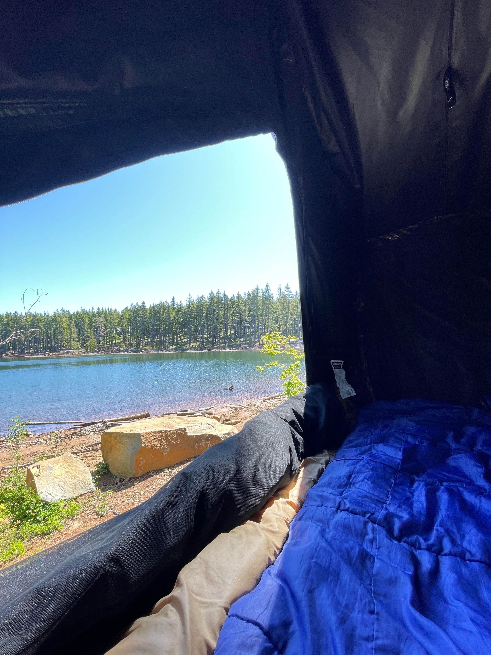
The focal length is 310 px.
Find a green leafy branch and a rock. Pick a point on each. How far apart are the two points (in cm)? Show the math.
Green leafy branch: at (292, 357), depth ≈ 401.9 cm
Rock: at (158, 442), depth ≈ 306.9 cm
Difference in the image plane ≈ 165.2 cm
Depth difference = 401.9 - 306.9 = 95.0 cm
Total distance = sqrt(difference in the image plane^2 + depth difference^2) = sqrt(165.2^2 + 95.0^2) = 190.6 cm
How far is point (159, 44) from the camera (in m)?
1.270
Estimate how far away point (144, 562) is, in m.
1.030
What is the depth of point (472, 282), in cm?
171.2
